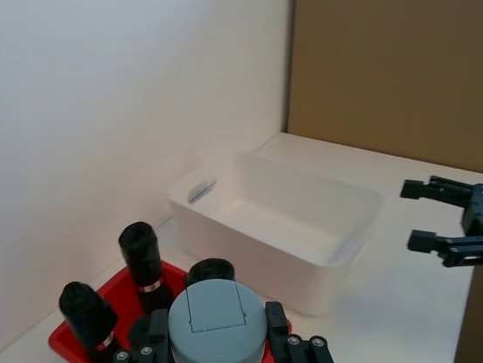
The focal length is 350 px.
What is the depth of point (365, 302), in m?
0.495
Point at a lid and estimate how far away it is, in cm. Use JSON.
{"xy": [216, 316], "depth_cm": 17.5}
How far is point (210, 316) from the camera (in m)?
0.176
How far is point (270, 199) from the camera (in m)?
0.657
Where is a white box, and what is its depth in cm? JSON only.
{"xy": [292, 228], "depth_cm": 63.2}
